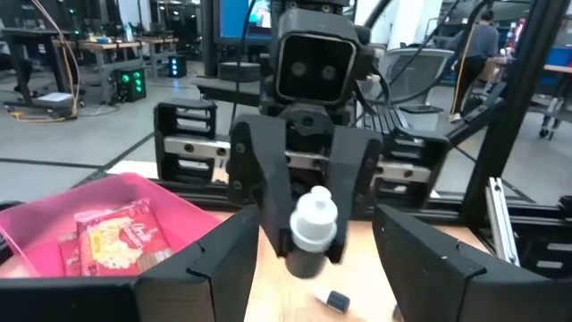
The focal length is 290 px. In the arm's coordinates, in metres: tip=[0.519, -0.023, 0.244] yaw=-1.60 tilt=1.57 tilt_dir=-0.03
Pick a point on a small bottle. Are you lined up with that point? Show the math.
Small bottle: pixel (315, 215)
Where the gripper would land, going straight down: (315, 214)
Offset right in the picture ≈ -0.001 m
Offset up in the picture ≈ -0.003 m
Picture right, in the arm's axes = (cos(yaw), sin(yaw)) = (cos(-1.60), sin(-1.60)) = (-0.029, -1.000)
Picture up, in the arm's axes = (-sin(yaw), cos(yaw)) = (1.000, -0.029)
Move = offset right × picture right + offset up × picture up = -0.001 × (-0.029, -1.000) + (-0.003) × (1.000, -0.029) = (-0.003, 0.001) m
New position = tip + move = (0.519, -0.023) + (-0.003, 0.001) = (0.516, -0.022) m
Length of the move = √((-0.003)² + 0.001²) = 0.003 m
Lined up (within 0.02 m)? 0.003 < 0.02, so yes
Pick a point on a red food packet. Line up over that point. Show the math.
Red food packet: pixel (123, 247)
Where the gripper would land, going straight down: (315, 214)
Offset right in the picture ≈ -0.217 m
Offset up in the picture ≈ 0.220 m (measured parallel to the ground, though from here the point appears below the landing spot)
Picture right, in the arm's axes = (cos(yaw), sin(yaw)) = (cos(-1.60), sin(-1.60)) = (-0.029, -1.000)
Picture up, in the arm's axes = (-sin(yaw), cos(yaw)) = (1.000, -0.029)
Move = offset right × picture right + offset up × picture up = -0.217 × (-0.029, -1.000) + 0.220 × (1.000, -0.029) = (0.226, 0.211) m
New position = tip + move = (0.519, -0.023) + (0.226, 0.211) = (0.745, 0.188) m
Length of the move = √(0.226² + 0.211²) = 0.309 m
Lined up before moving (within 0.02 m)? 0.309 ≥ 0.02, so no
